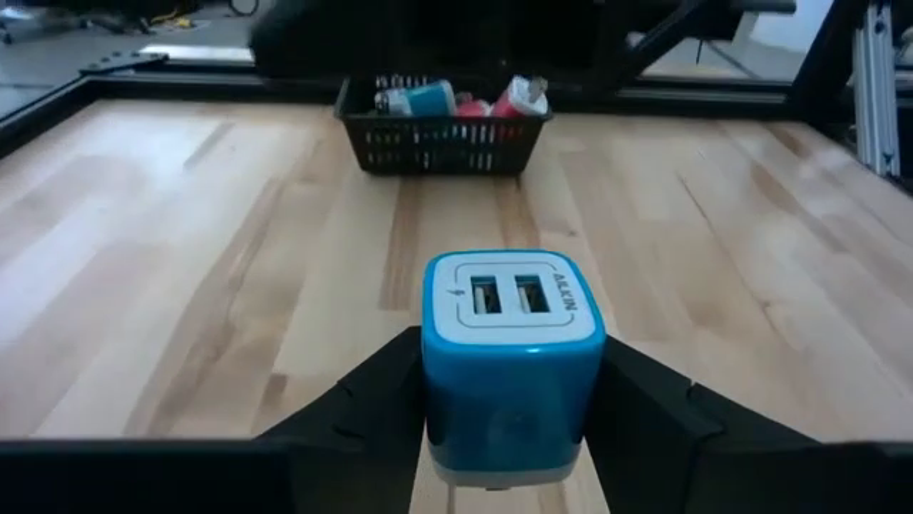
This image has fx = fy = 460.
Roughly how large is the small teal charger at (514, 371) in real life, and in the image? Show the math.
Real size: about 4.8 cm
Endpoints: (514, 250), (514, 486)
Size in pixels = 486 - 250 = 236 px
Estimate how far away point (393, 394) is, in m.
0.071
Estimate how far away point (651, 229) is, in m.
0.317
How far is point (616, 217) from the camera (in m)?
0.326
